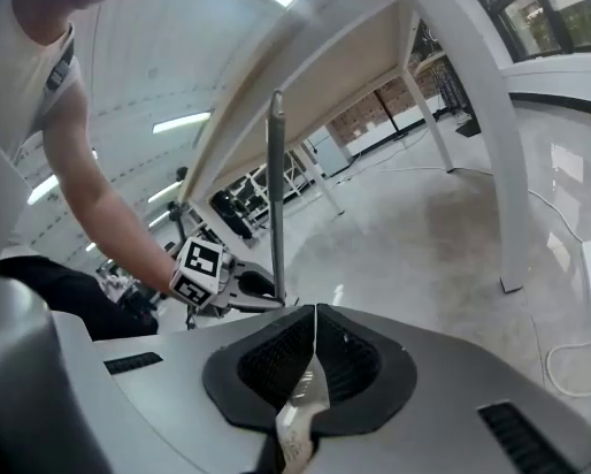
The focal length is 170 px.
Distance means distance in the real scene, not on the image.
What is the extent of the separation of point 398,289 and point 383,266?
0.14m

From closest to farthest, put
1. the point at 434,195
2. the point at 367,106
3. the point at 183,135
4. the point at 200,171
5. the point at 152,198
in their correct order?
1. the point at 200,171
2. the point at 434,195
3. the point at 367,106
4. the point at 183,135
5. the point at 152,198

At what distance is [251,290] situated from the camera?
1.084 ft

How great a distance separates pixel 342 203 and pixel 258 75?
143.0 centimetres

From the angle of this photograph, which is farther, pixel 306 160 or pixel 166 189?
pixel 166 189

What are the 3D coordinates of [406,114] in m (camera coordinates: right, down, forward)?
(1.830, -2.036, 2.139)

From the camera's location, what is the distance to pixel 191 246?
0.25m

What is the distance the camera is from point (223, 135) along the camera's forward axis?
0.36 m

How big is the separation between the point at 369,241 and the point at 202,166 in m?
0.81

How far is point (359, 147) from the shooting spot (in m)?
2.89

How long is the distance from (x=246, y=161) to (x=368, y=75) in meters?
0.74

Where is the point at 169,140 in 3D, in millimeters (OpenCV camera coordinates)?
(-2607, -1867, 2848)

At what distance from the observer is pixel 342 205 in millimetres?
1526

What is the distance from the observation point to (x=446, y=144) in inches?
41.92

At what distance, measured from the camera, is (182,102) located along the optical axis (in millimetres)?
2143

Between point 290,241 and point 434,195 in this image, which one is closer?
point 434,195

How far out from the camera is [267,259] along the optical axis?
1.66 m

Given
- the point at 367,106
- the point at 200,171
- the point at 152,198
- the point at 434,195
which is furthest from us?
the point at 152,198

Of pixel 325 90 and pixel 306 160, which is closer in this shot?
pixel 325 90

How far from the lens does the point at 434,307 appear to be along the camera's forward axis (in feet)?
1.33

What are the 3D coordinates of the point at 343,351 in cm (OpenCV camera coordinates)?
(2.4, 6.2, 8.3)

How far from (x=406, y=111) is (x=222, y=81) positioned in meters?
3.27

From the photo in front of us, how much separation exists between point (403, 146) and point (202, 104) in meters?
3.43
